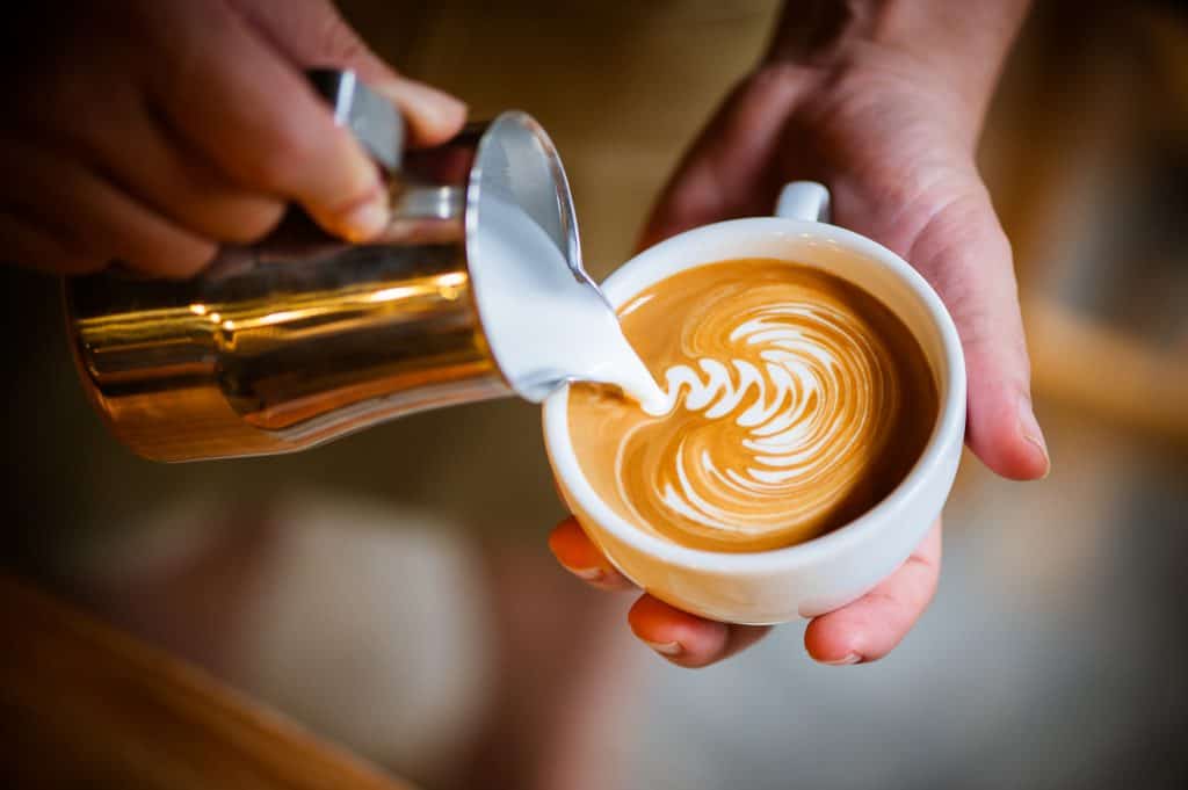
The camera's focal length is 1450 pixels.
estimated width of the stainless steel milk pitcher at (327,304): 0.08 metres
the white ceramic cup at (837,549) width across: 0.10 metres
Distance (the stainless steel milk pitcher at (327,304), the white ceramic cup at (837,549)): 0.13 metres
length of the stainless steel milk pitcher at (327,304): 0.11 metres
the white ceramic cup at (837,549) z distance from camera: 0.33 metres
